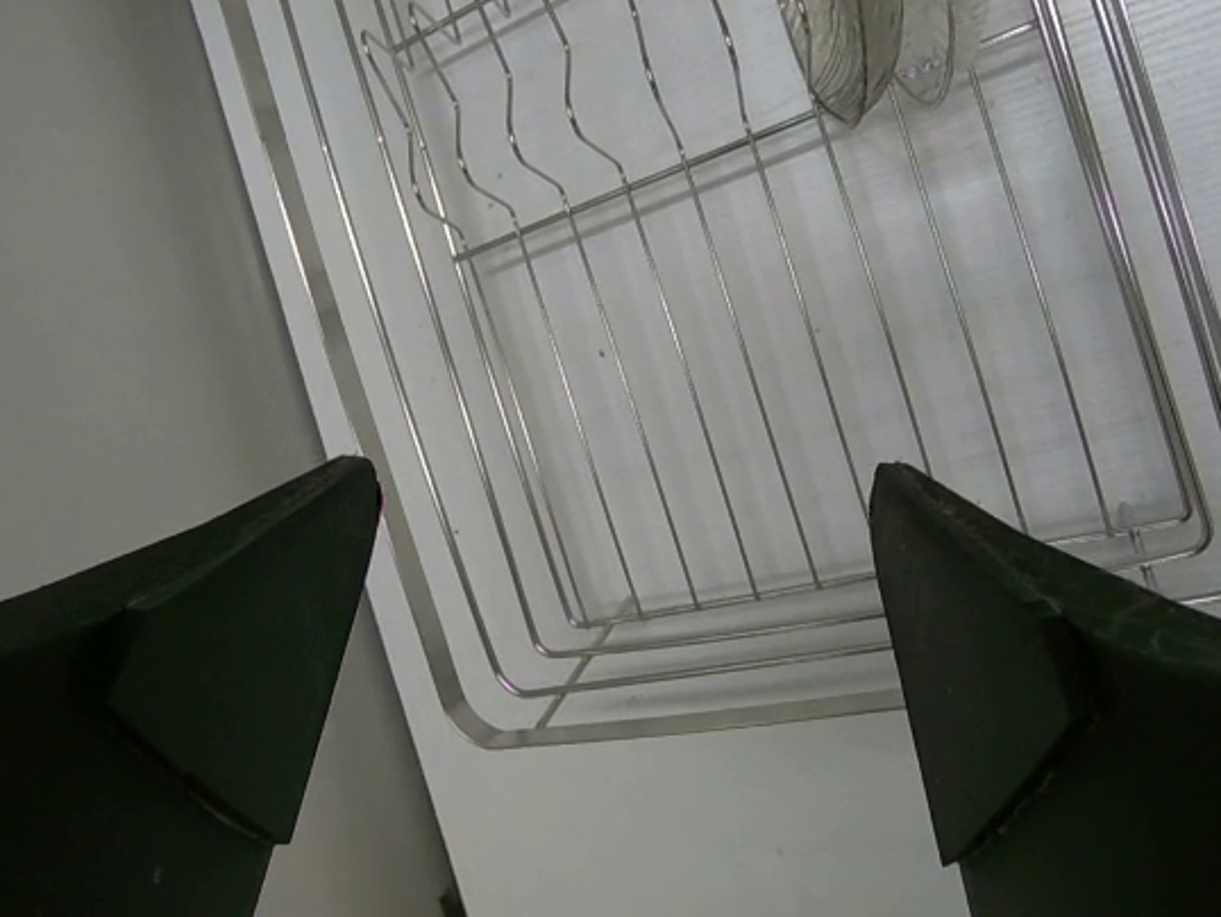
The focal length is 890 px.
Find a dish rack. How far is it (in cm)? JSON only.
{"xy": [638, 305], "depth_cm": 43.1}
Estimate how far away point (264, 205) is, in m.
0.524
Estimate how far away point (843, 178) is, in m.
0.384
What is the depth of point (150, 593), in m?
0.088
